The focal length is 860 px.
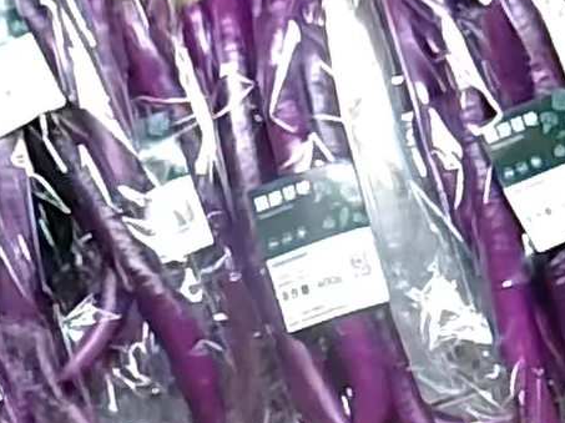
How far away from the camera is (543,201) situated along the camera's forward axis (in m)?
0.470

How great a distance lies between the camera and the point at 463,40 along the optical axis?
1.653ft

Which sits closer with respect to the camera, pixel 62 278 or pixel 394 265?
pixel 62 278

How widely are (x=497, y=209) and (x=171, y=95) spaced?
0.194 meters

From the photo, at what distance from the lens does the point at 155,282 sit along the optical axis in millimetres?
423

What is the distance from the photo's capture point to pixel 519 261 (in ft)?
1.541

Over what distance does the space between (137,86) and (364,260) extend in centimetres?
16.4

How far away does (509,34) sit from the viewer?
502 mm

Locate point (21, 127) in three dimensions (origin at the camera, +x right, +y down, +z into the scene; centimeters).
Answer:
(-12.6, -4.0, 43.9)

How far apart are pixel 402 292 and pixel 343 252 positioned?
0.272 feet

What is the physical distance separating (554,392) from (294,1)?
0.268m

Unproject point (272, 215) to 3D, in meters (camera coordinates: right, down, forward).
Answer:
(-0.005, 0.003, 0.468)

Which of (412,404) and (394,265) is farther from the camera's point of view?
(394,265)

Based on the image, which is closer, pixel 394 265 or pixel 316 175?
pixel 316 175

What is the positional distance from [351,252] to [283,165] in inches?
2.60

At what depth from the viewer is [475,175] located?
48.7cm

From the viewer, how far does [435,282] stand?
0.514 m

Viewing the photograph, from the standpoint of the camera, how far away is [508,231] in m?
0.474

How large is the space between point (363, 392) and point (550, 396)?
4.07 inches

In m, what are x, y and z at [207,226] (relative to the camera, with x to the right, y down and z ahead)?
(-0.040, 0.009, 0.469)

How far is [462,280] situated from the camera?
509 millimetres
